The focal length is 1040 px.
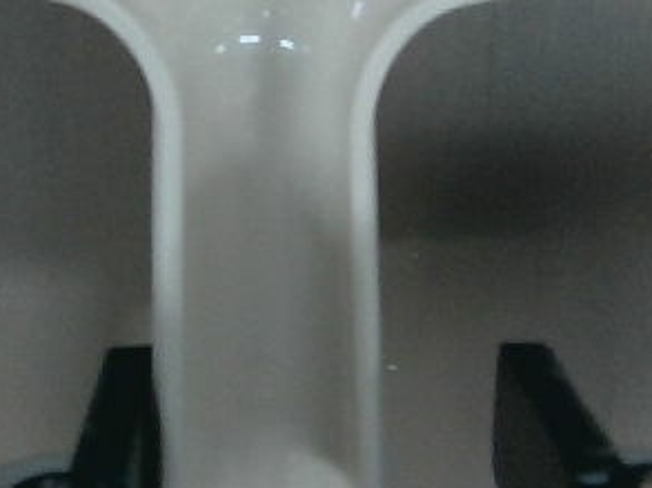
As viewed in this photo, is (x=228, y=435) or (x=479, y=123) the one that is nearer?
(x=228, y=435)

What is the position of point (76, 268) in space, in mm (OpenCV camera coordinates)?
(-52, 5, 215)

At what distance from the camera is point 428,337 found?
22.7 centimetres

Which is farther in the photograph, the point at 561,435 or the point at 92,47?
the point at 92,47

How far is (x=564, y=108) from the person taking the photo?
21.5 centimetres

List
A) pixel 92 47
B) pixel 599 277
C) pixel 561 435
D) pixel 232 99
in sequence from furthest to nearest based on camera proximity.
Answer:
pixel 599 277 > pixel 92 47 > pixel 232 99 > pixel 561 435

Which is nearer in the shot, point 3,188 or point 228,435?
point 228,435

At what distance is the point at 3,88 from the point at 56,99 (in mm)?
11

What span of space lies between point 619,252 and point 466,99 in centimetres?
4.7

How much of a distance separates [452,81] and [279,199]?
71mm

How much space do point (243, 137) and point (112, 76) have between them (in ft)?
0.207

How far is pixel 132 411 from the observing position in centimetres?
13.2

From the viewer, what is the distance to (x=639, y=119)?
0.712 ft

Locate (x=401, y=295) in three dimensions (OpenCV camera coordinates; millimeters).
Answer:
(16, 11, 223)

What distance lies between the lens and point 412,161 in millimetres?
215

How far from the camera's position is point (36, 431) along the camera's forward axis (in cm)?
22.5

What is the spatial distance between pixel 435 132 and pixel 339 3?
2.61 inches

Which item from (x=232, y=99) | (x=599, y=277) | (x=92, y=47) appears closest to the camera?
(x=232, y=99)

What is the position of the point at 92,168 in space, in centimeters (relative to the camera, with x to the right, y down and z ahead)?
(-4.8, -1.5, 20.9)

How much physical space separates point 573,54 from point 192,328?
10.4 centimetres

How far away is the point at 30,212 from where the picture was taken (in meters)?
0.211

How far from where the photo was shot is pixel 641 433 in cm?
23.8

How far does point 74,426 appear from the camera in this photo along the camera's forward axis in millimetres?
225
